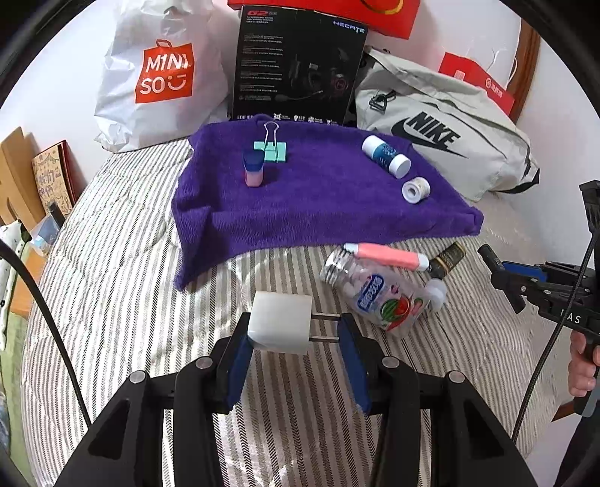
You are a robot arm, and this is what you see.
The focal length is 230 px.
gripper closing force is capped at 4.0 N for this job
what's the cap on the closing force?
4.0 N
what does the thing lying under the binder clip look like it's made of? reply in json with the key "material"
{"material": "fabric"}
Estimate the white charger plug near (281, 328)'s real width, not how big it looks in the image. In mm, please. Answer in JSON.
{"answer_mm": 28}
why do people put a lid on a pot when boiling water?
it traps the heat so the water boils faster.
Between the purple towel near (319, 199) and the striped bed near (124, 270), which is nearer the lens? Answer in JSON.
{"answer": "striped bed"}
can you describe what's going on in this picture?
a black gripper is holding a small white block-shaped item with metal prongs above a striped cover. a purple cloth with a few small items on it lies further back, with bags and a black box behind it. on the right, a hand is holding another black device.
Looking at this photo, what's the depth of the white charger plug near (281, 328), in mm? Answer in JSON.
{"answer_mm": 100}
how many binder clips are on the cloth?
there's one binder clip on it.
